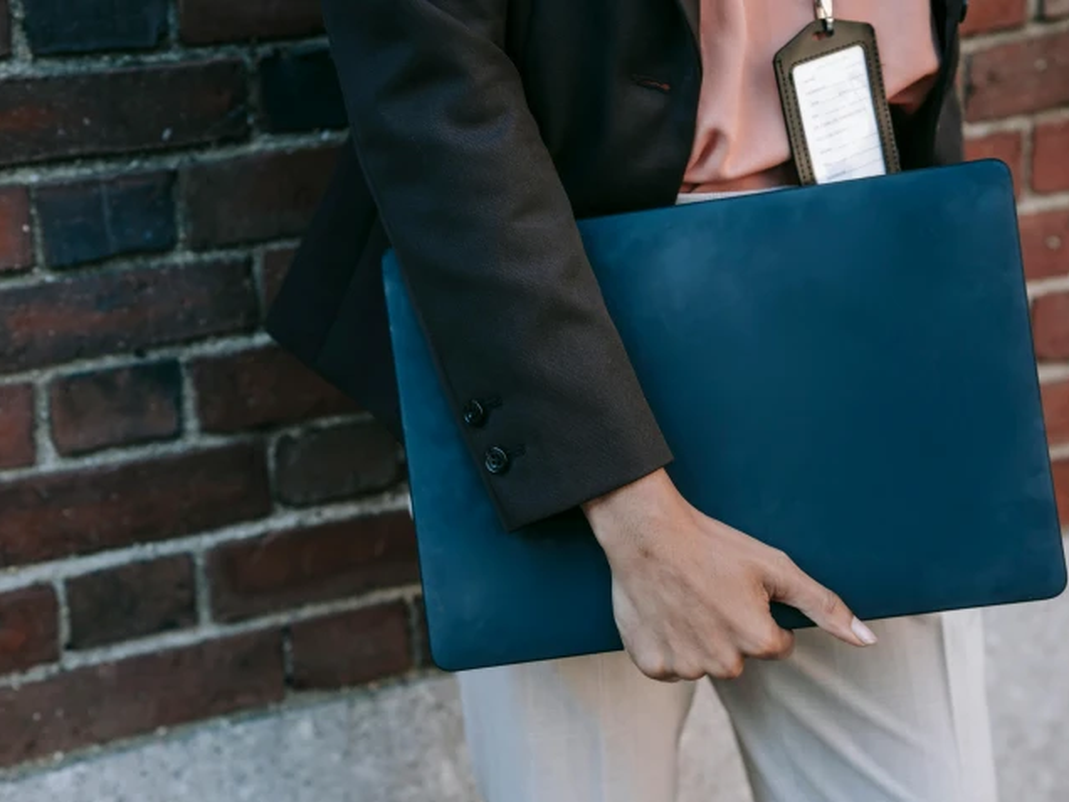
longest extent of the navy blue laptop sleeve @ (779, 409): 32 cm
